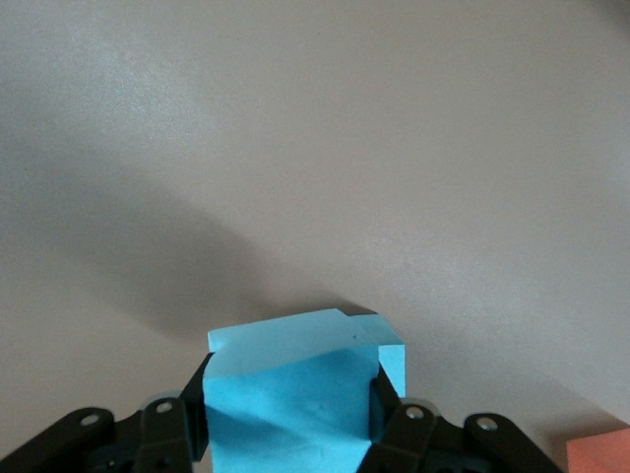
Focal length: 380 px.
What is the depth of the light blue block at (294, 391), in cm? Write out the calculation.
Physical size ≈ 5.4 cm
Endpoints: (204, 391), (368, 391)
Size in pixels = 368 - 204 = 164 px
Depth = focal length * physical size / size in pixels = 380 * 5.4 / 164 = 12.5 cm
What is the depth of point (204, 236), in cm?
26.5
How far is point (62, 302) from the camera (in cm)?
25.8
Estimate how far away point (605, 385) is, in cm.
31.3
